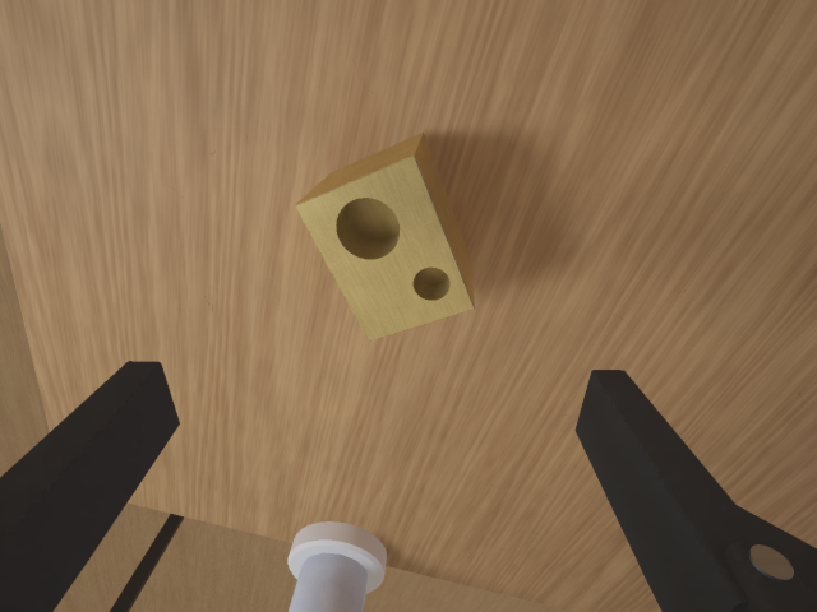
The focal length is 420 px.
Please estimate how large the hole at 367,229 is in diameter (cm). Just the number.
3
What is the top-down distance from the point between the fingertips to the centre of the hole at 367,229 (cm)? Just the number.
2
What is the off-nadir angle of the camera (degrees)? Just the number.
30
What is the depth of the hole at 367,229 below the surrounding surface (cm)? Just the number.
2
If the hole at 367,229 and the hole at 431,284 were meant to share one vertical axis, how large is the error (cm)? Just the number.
4
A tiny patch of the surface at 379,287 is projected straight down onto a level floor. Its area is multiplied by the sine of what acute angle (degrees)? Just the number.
90
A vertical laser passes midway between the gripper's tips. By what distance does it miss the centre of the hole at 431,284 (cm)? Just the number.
2
